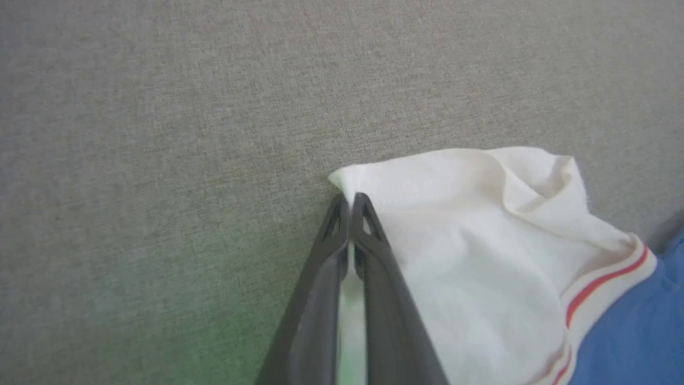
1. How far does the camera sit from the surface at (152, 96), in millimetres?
100 millimetres
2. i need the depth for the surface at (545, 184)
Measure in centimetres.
12.8 centimetres
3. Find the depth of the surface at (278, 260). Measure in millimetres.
94 millimetres
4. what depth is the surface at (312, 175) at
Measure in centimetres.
10.3 centimetres
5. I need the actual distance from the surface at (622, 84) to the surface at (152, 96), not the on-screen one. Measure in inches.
9.8 inches
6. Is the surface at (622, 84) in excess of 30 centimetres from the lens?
no
